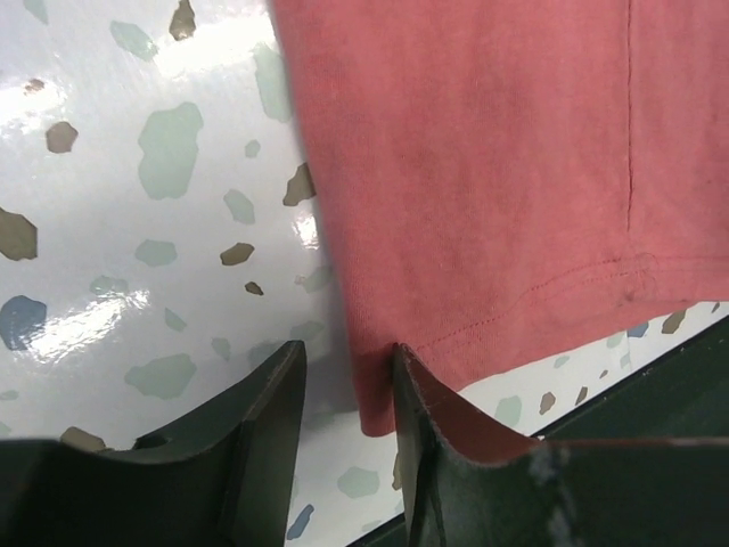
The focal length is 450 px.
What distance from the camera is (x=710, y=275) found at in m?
0.204

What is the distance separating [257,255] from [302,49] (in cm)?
6.2

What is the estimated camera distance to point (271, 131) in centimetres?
13.1

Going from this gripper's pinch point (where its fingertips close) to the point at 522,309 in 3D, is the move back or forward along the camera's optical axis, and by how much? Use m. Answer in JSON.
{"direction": "forward", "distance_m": 0.026}

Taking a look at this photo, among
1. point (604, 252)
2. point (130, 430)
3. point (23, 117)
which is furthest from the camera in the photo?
point (604, 252)

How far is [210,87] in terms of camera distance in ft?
0.401

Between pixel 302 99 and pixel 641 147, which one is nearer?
pixel 302 99

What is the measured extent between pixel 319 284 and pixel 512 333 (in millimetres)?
80

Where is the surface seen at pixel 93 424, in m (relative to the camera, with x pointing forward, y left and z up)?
(0.134, 0.085, -0.045)

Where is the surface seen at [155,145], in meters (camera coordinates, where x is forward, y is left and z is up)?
(0.121, 0.060, 0.036)

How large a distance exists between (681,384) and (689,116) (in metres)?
0.133

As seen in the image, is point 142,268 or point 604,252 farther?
point 604,252

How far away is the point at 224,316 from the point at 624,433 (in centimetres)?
20.3

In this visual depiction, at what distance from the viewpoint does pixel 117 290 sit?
127 mm

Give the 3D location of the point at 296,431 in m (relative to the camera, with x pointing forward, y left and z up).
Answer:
(0.122, 0.021, -0.042)

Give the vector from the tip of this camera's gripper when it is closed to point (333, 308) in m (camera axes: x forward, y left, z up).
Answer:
(0.004, 0.005, 0.014)

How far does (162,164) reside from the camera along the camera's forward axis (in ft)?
0.403

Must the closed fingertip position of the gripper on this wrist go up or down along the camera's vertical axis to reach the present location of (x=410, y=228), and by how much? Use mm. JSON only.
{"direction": "up", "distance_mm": 41}

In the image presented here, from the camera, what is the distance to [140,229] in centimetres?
12.5

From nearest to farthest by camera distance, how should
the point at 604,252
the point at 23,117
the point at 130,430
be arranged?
the point at 23,117 < the point at 130,430 < the point at 604,252

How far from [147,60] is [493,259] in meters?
0.126

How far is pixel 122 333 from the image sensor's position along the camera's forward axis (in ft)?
0.428

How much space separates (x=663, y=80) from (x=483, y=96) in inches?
3.36

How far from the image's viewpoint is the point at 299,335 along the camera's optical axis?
15.0cm

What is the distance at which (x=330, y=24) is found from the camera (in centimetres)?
12.9

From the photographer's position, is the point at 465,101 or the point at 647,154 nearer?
the point at 465,101

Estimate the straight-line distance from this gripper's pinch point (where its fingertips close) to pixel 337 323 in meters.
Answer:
0.011
